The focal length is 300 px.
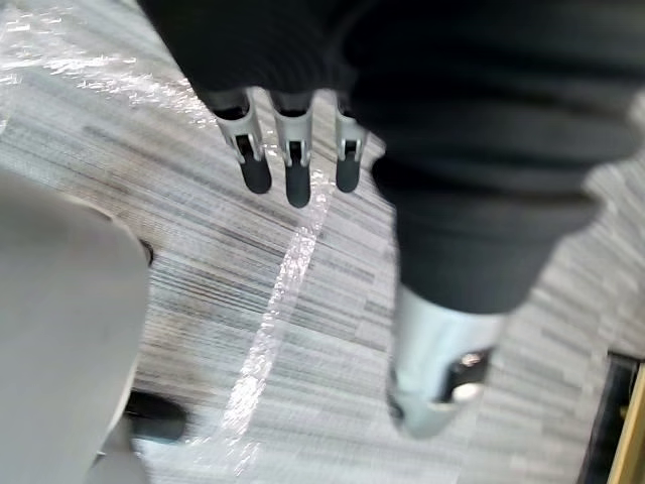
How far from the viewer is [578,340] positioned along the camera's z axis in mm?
1015

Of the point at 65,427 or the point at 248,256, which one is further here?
the point at 248,256

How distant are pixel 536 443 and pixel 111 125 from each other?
133.7 cm

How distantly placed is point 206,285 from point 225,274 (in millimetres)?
37

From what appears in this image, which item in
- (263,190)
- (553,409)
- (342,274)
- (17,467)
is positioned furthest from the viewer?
(553,409)

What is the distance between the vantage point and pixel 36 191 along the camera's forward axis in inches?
5.40

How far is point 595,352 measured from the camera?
1.06 meters

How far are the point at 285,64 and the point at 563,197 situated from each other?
2.40 inches

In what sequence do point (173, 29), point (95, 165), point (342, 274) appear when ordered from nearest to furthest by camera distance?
point (173, 29) < point (95, 165) < point (342, 274)

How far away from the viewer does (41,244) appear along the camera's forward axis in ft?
0.40

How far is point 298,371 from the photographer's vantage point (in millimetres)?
607

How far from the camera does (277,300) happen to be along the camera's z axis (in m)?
0.59

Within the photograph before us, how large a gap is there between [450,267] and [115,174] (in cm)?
56.7

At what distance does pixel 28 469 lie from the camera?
0.11 m

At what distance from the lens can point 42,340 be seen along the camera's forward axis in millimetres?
114

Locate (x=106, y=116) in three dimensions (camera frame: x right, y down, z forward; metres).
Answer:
(-0.351, -0.208, 0.474)

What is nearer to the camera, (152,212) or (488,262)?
(488,262)

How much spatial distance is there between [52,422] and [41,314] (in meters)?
0.04

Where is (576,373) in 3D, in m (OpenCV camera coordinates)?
(0.817, 0.412, 1.015)

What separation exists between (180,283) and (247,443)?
32.2cm

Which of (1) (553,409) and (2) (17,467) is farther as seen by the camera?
(1) (553,409)

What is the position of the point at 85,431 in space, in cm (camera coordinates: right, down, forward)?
(-10.4, 7.6, 12.7)

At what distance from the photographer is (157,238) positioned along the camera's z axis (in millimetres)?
503
